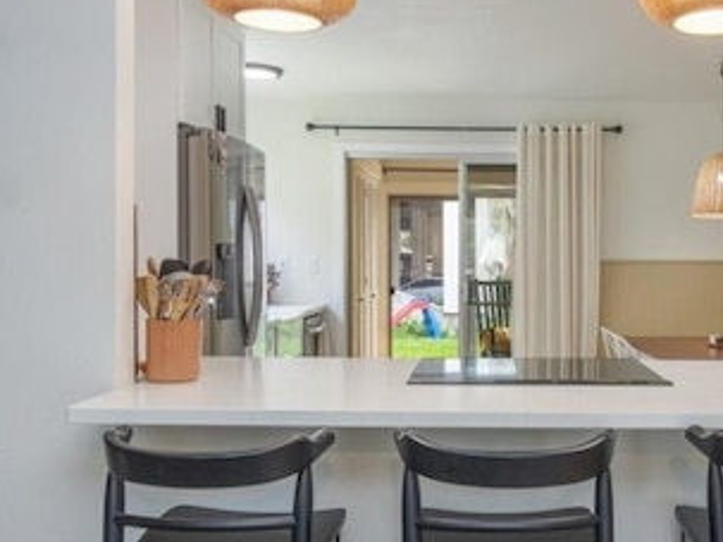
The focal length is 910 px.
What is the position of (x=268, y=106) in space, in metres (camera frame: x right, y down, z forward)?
(-0.60, -1.09, 6.36)

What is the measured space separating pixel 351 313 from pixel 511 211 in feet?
4.34

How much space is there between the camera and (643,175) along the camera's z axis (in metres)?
6.06

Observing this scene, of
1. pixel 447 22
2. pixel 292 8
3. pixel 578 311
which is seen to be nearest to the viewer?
pixel 292 8

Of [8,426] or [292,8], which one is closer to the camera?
[292,8]

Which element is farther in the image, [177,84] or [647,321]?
[647,321]

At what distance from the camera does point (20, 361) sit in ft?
7.93

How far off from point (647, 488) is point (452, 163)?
4.67 m

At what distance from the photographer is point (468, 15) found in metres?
4.24

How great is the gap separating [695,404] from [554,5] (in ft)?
8.42

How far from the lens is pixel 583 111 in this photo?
20.1 ft

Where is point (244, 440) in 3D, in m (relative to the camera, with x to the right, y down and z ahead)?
(-0.28, 0.42, 2.30)

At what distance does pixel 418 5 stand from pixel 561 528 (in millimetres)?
2987

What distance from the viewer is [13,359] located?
2.42 metres

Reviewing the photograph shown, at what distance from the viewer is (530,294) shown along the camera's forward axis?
19.6ft

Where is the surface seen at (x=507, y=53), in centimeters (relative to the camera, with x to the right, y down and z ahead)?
(79, -116, 491)

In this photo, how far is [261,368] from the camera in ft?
8.85

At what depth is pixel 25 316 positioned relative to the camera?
2422mm

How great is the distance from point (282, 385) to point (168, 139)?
4.75ft

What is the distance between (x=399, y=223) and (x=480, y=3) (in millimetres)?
3782

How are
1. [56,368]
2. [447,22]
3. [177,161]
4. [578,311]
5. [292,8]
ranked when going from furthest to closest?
[578,311] → [447,22] → [177,161] → [56,368] → [292,8]

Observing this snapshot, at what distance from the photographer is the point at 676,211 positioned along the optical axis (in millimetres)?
6045

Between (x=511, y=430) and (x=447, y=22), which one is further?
(x=447, y=22)
